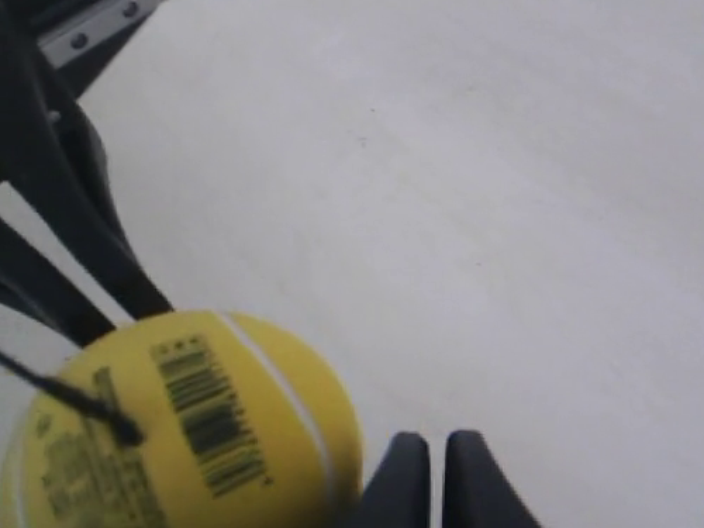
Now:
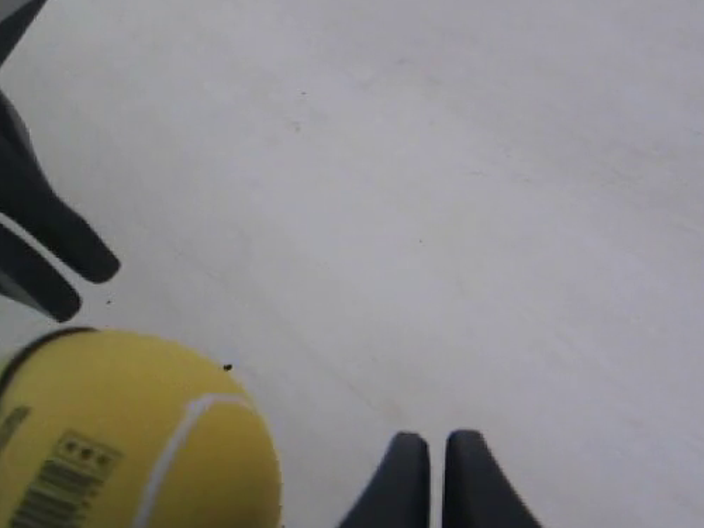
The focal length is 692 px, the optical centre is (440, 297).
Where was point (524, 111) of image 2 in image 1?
[599, 149]
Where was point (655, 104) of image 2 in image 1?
out of view
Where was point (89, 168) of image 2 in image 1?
[167, 170]
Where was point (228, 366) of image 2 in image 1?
hidden
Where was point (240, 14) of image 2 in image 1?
[322, 33]
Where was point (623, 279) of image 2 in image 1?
[692, 326]
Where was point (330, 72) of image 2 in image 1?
[406, 95]
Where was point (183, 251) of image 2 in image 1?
[253, 259]
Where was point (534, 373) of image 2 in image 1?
[595, 413]
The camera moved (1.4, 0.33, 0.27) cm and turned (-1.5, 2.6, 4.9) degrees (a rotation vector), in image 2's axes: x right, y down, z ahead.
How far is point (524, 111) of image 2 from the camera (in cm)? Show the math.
Match in image 1: (599, 149)
Lens distortion: small
Corrected for the turn = (599, 149) rotated by (1.5, -2.6, -4.9) degrees = (553, 120)
Parallax in x = 553 - 524 = 29 px
Pixels from centre = 553 - 440 = 113 px
Depth = (focal length * move right - pixels from centre * move ahead) / parallax = (692 * 1.4 - 113 * 0.27) / 29 = (968.8 - 30.51) / 29 = 938.29 / 29 = 32.4 cm
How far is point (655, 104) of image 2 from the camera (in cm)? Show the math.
Match in image 1: out of view, so can't triangulate
Estimated depth ≈ 31.2 cm
